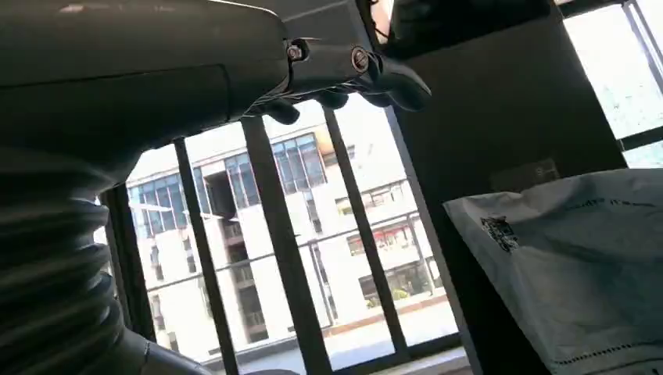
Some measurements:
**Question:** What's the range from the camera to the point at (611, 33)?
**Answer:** 69.9 inches.

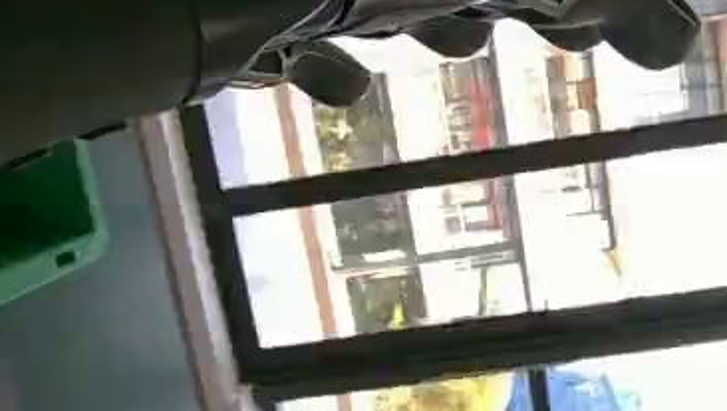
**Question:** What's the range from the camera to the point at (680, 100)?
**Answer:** 75.0 inches.

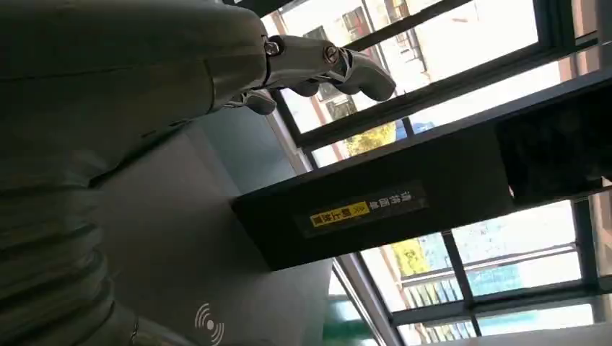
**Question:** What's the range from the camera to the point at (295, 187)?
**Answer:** 16.4 inches.

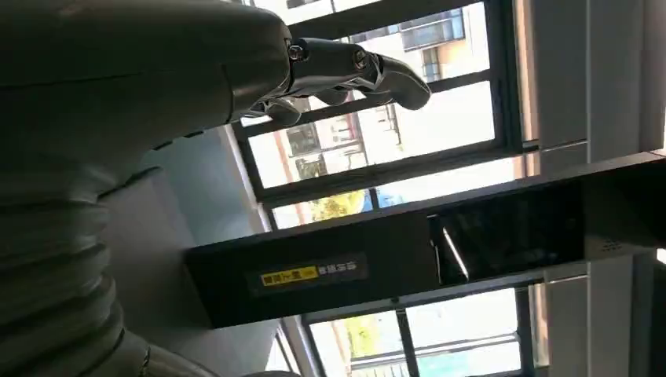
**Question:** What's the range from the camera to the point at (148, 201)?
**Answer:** 17.4 inches.

